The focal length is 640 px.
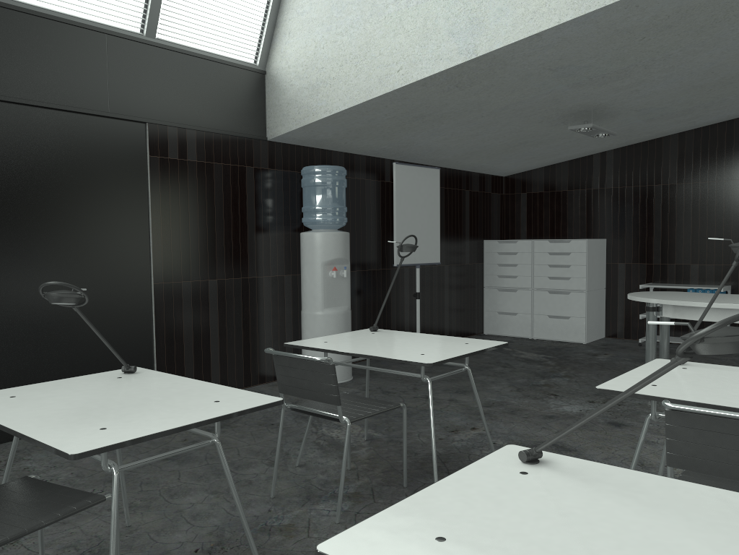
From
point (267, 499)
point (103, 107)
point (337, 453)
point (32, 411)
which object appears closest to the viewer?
point (32, 411)

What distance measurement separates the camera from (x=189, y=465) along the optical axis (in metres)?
3.36

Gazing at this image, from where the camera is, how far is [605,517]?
3.87ft

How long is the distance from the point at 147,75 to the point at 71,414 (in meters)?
3.11

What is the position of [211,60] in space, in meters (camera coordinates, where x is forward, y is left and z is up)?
(4.78, 1.18, 1.62)

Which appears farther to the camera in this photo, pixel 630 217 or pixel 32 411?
pixel 630 217

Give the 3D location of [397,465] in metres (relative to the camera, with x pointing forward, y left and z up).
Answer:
(3.34, -0.15, -0.98)

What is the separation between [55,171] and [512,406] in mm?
3356

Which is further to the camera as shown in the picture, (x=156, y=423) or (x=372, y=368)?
(x=372, y=368)

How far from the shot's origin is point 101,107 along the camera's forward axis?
4.13 metres

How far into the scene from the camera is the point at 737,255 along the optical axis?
2.37 metres

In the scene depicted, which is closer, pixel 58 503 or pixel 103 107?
pixel 58 503

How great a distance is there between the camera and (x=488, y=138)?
6110mm

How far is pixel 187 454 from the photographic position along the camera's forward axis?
3.53 meters

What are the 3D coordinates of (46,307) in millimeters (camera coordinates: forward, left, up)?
(3899, 1967, -182)

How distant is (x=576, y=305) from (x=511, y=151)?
73.5 inches

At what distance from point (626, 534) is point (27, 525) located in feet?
5.00

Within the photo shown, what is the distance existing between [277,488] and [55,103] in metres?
2.67

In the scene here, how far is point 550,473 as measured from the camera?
1.40m

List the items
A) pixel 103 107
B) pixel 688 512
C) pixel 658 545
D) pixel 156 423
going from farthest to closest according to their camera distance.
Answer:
pixel 103 107 > pixel 156 423 > pixel 688 512 > pixel 658 545

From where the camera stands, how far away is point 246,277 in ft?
16.6

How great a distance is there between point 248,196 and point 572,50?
8.48 ft

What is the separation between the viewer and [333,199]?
5.18 m
